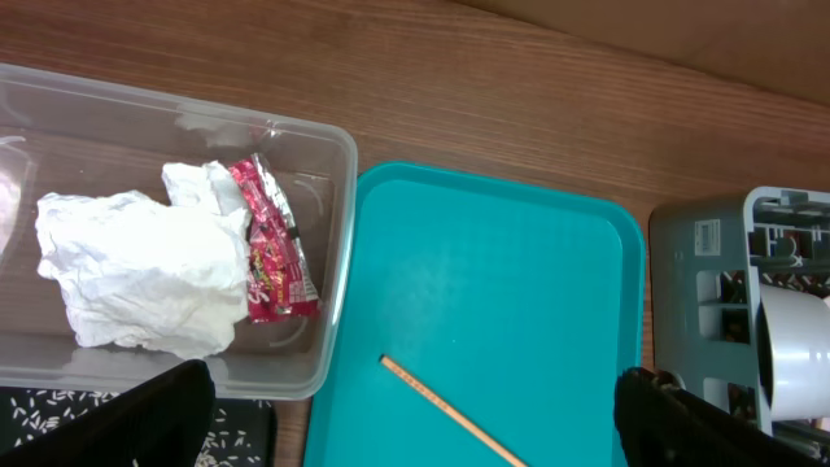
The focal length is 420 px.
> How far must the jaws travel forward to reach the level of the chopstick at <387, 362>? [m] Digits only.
0.215
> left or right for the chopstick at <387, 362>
left
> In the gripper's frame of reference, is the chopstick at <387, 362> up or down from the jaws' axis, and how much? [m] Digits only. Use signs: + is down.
0.194
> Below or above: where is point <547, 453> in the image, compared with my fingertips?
below
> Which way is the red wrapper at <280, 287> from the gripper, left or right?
left
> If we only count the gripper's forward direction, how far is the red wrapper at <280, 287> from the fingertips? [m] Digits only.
0.224
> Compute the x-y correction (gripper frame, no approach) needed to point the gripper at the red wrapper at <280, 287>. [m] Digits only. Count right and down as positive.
[-0.112, 0.121]
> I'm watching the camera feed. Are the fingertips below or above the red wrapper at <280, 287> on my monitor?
below
